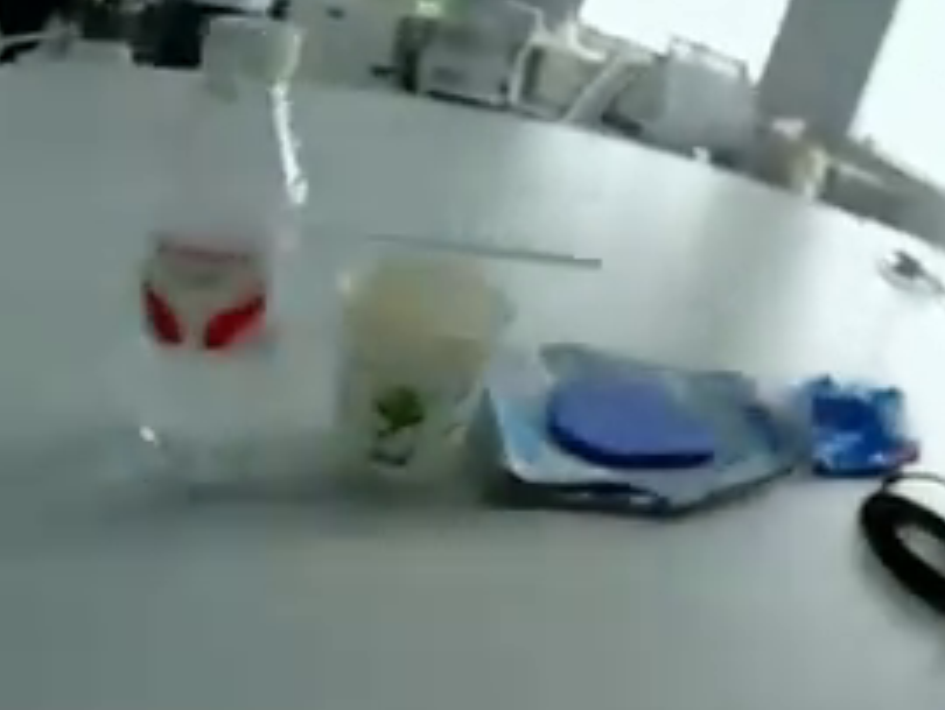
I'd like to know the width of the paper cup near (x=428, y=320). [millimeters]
I'd say 55mm.
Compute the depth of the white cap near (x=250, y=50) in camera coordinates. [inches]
About 8.0in.
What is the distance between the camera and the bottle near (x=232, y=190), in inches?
Looks like 8.8in.
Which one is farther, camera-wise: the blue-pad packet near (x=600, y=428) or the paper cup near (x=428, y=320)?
The farther one is the blue-pad packet.
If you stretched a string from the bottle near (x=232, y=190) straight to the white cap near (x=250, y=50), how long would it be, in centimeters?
Around 4.7cm, point to point.
